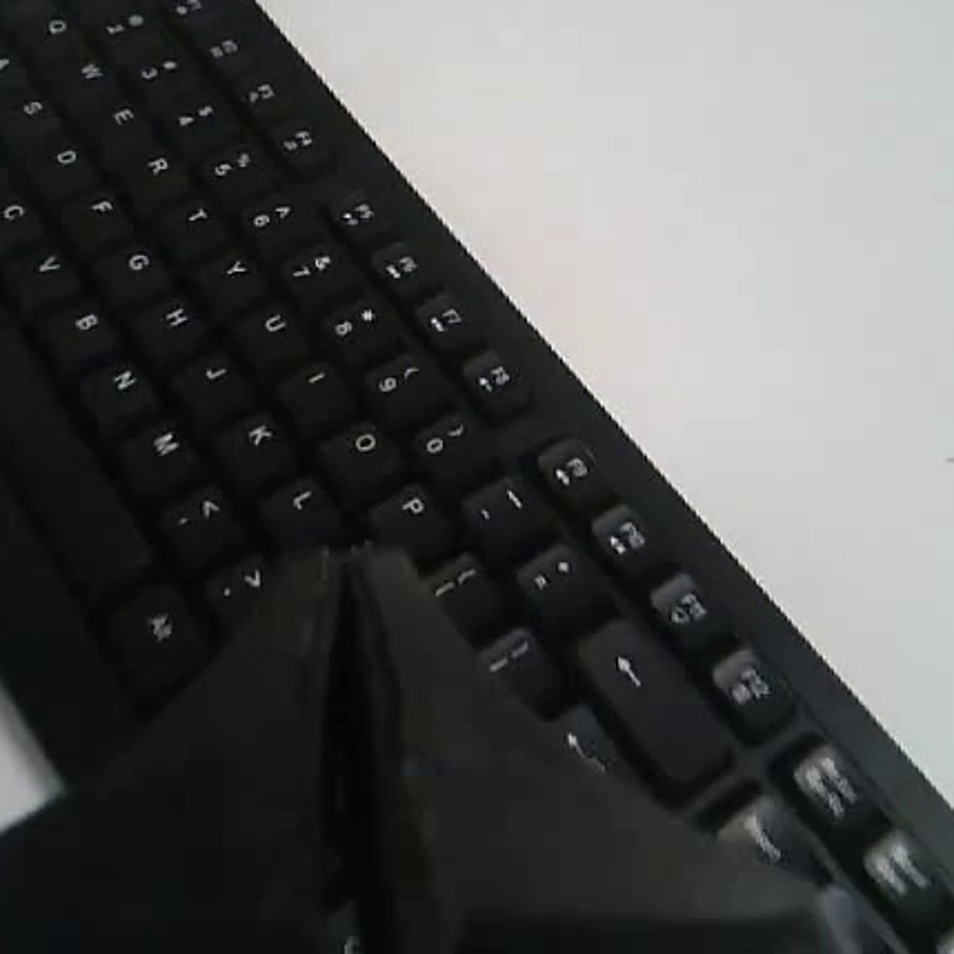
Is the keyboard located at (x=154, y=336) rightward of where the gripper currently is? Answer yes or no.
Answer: No
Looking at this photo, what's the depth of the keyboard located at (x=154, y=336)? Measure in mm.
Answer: 254
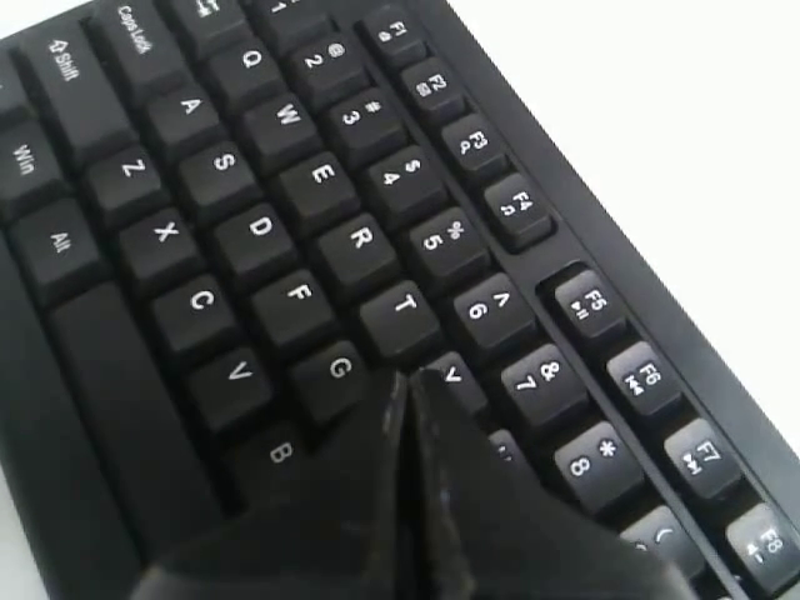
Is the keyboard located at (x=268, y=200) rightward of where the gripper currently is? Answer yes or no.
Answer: No
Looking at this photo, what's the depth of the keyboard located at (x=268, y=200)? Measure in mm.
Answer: 146
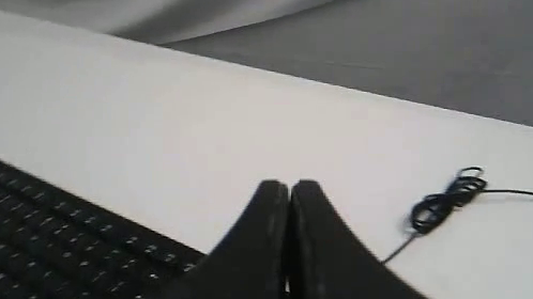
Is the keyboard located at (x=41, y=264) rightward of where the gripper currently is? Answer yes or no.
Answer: No
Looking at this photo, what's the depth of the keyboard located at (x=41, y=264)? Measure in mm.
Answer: 386
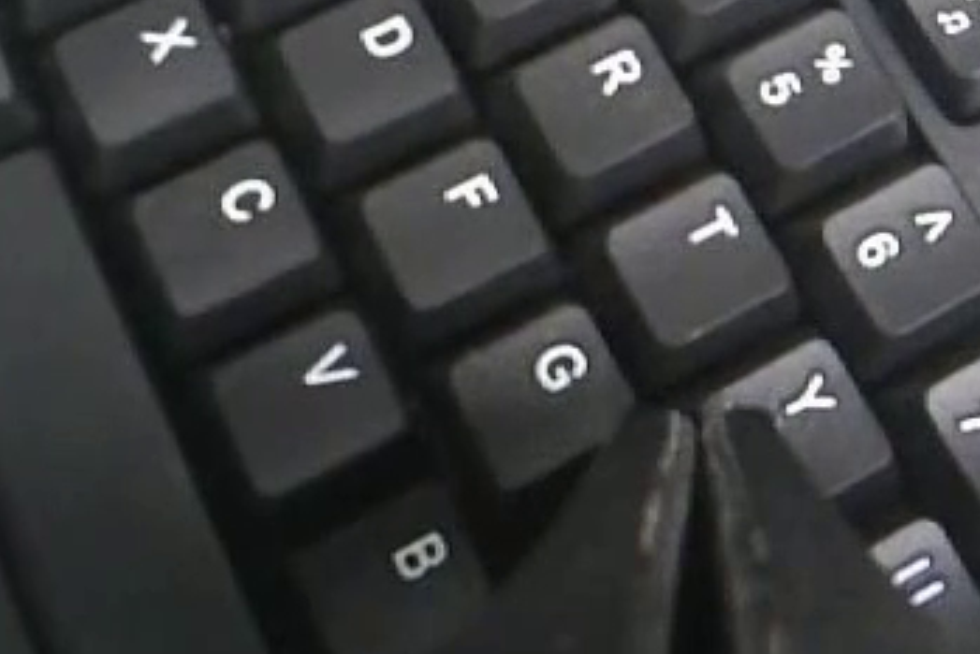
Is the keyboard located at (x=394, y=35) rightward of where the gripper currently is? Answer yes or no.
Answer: No
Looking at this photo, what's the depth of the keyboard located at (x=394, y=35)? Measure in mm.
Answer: 138
